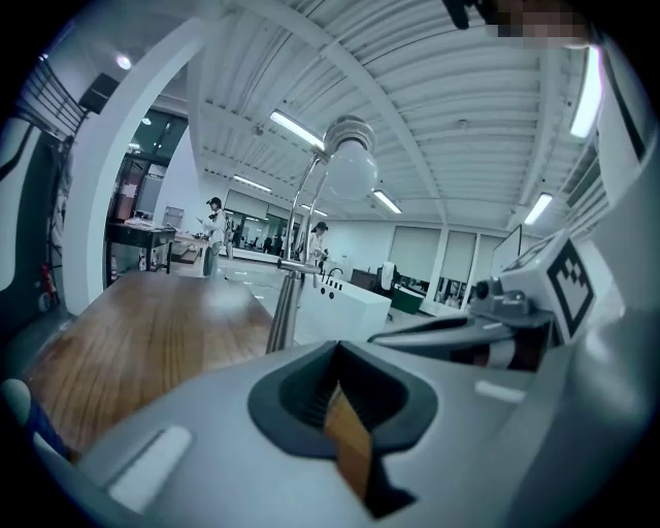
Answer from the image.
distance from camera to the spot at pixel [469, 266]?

316.5 centimetres or so.

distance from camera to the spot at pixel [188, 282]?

57.9 centimetres or so.

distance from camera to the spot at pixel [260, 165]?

337.9 centimetres or so.

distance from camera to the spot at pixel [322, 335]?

184.9 centimetres or so.

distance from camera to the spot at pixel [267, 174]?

377.5 centimetres or so.

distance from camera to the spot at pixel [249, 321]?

47.5 centimetres or so.

